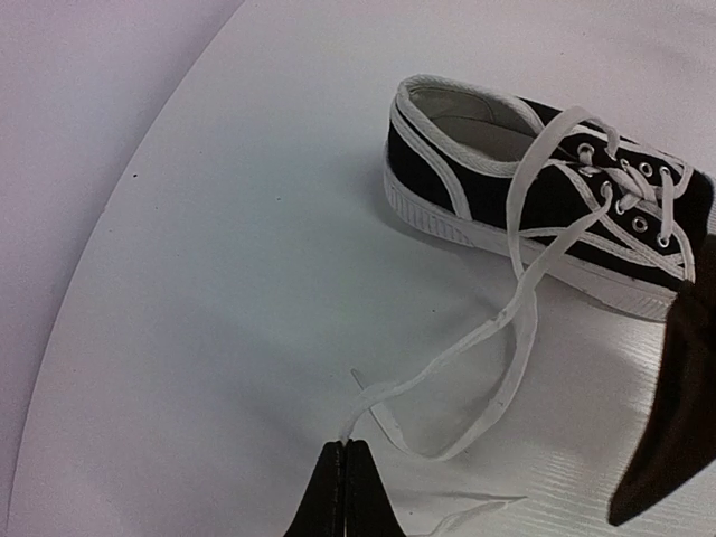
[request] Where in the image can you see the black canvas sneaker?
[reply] [559, 201]
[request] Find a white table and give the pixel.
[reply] [225, 281]
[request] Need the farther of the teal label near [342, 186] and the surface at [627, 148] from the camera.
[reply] not found
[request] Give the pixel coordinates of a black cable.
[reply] not in frame
